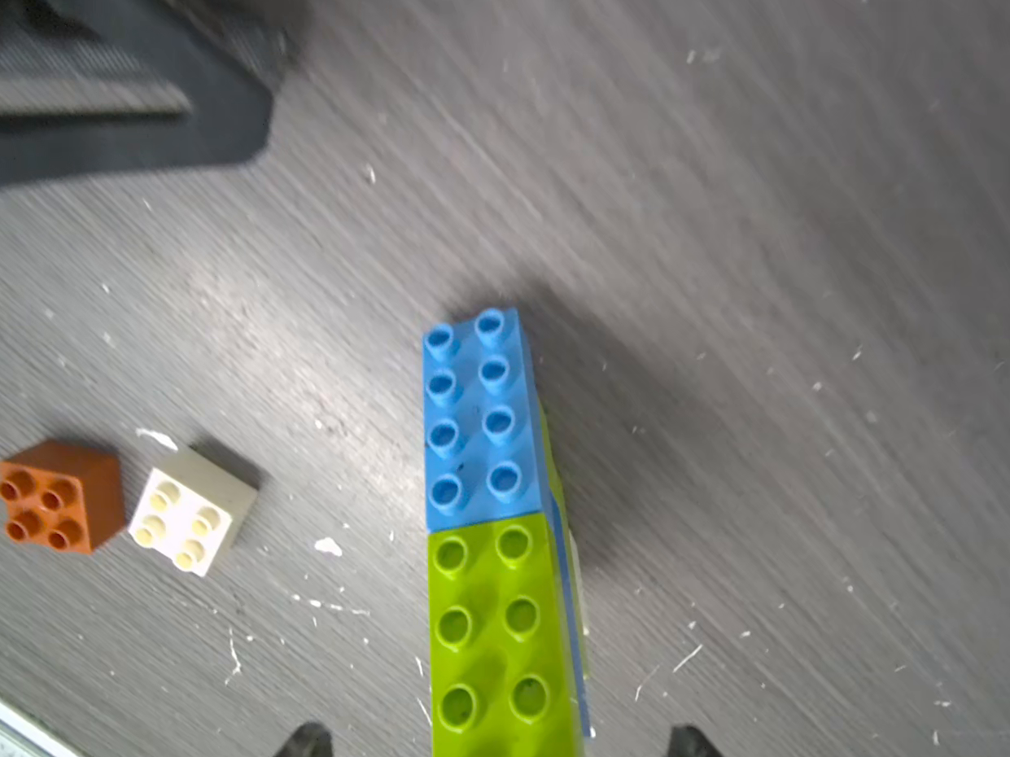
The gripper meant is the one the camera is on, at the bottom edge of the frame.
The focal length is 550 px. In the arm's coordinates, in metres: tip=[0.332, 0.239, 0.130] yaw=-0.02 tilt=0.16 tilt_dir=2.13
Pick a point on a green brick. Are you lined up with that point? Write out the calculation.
Green brick: at (502, 683)
Spot straight below the gripper: (558, 662)
Offset right in the picture ~ -0.012 m
Offset up in the picture ~ -0.005 m
Picture right, in the arm's axes = (cos(yaw), sin(yaw)) = (cos(-0.02), sin(-0.02)) = (1.000, -0.020)
Picture up, in the arm's axes = (-sin(yaw), cos(yaw)) = (0.020, 1.000)
Move = offset right * picture right + offset up * picture up = -0.012 * (1.000, -0.020) + (-0.005) * (0.020, 1.000) = (-0.012, -0.005) m
Target = tip + move = (0.332, 0.239) + (-0.012, -0.005) = (0.320, 0.234) m
Length of the move = sqrt((-0.012)**2 + (-0.005)**2) = 0.013 m
Lined up (within 0.02 m)? 0.013 < 0.02, so yes
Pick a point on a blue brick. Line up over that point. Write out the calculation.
Blue brick: at (481, 414)
Spot straight below the gripper: (558, 662)
Offset right in the picture ~ -0.024 m
Offset up in the picture ~ 0.037 m
Picture right, in the arm's axes = (cos(yaw), sin(yaw)) = (cos(-0.02), sin(-0.02)) = (1.000, -0.020)
Picture up, in the arm's axes = (-sin(yaw), cos(yaw)) = (0.020, 1.000)
Move = offset right * picture right + offset up * picture up = -0.024 * (1.000, -0.020) + 0.037 * (0.020, 1.000) = (-0.023, 0.037) m
Target = tip + move = (0.332, 0.239) + (-0.023, 0.037) = (0.309, 0.276) m
Length of the move = sqrt((-0.023)**2 + 0.037**2) = 0.044 m
Lined up to begin with (within 0.02 m)? 0.044 >= 0.02, so no
